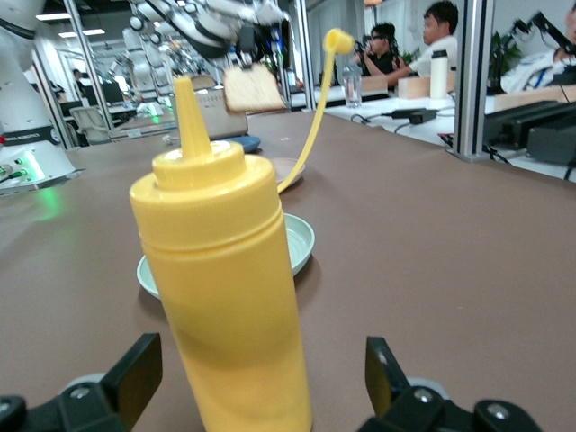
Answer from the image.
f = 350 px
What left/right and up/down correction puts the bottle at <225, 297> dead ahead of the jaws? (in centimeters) 1.4 left, 3.4 up
